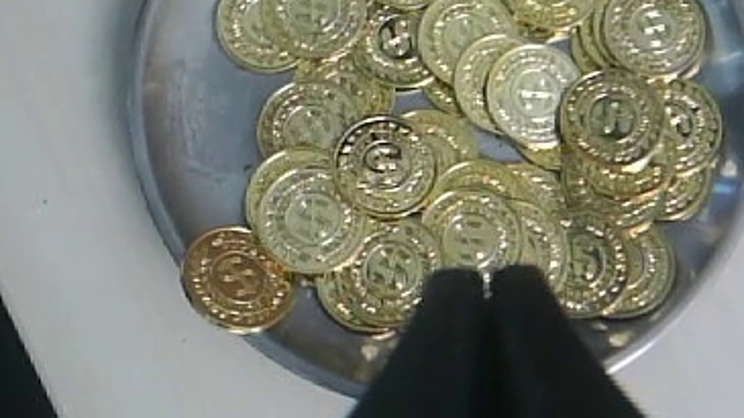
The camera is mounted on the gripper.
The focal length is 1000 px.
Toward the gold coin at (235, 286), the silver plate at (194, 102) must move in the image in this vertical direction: down.
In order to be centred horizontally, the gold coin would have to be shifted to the right.
